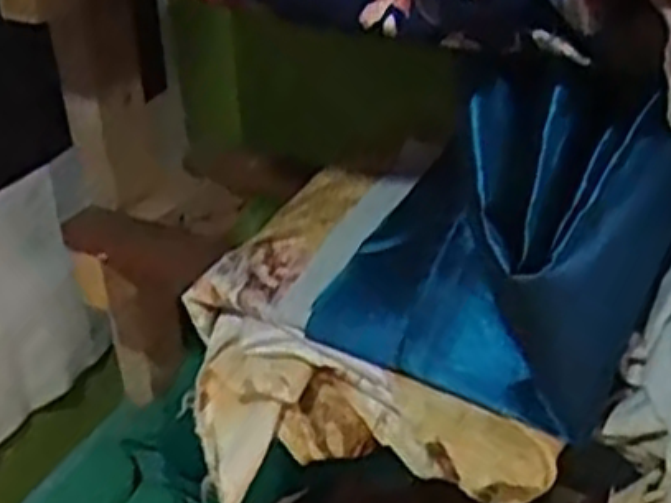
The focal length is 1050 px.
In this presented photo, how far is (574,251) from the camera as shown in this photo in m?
0.498

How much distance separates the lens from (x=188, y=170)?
3.104 ft

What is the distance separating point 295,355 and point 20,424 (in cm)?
43.5

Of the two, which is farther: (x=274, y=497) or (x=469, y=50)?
(x=274, y=497)

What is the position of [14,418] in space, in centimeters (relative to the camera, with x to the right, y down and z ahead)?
(-29.4, 15.2, 95.9)

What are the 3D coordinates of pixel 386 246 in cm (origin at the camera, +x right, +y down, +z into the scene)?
(3.1, -0.3, 64.8)

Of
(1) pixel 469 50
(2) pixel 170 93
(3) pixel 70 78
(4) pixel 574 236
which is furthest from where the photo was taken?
(2) pixel 170 93

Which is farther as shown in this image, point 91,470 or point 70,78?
point 91,470

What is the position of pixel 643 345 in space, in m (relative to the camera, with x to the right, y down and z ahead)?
(0.171, 0.052, 0.587)

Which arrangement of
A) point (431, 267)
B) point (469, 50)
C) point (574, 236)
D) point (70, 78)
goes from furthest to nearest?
point (70, 78)
point (431, 267)
point (469, 50)
point (574, 236)

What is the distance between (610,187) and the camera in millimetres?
511

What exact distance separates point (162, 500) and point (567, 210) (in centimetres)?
50.0

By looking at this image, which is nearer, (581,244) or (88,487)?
(581,244)

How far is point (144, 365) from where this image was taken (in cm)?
96.8

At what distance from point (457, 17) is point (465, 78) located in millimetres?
44

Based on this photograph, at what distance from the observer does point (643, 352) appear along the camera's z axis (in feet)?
1.922

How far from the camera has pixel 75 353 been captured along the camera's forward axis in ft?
3.282

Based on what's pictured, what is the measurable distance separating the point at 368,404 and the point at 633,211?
19.2cm

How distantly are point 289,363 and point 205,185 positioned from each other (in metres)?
0.345

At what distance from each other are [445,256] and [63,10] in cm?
36.4

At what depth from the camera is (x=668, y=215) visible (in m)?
0.572

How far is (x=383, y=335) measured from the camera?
0.618 m

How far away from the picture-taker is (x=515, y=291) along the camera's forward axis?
0.505 metres
